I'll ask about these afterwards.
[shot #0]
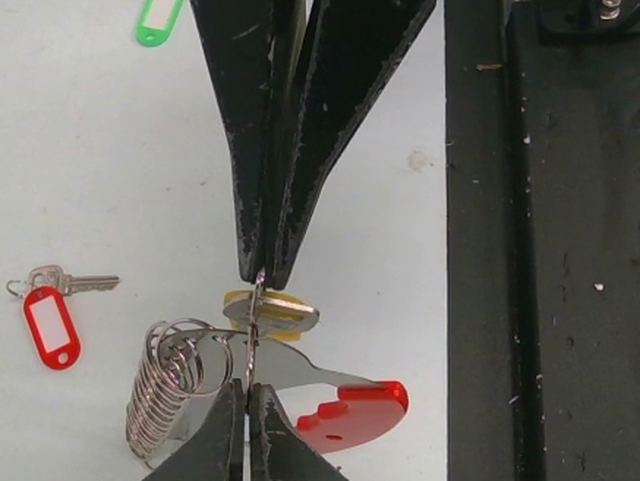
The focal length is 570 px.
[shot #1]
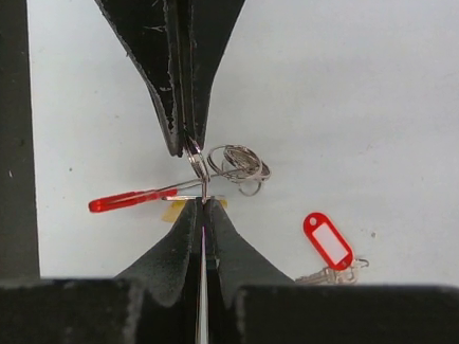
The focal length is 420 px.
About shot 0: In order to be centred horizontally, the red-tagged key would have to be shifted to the right.
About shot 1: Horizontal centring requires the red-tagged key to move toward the left.
